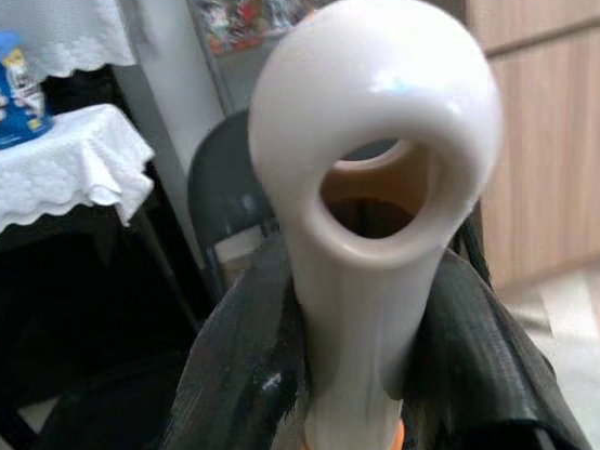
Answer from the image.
Prompt: Tell me which of the white broom handle at (374, 175) and pixel (15, 339) sits nearer to the lens.
Response: The white broom handle at (374, 175).

Prompt: Next: depth of pixel (29, 42) minus depth of pixel (393, 353).
Response: Roughly 76.4 centimetres.

Prompt: How far back from the lens is pixel (570, 77)?
Response: Roughly 87.7 centimetres.

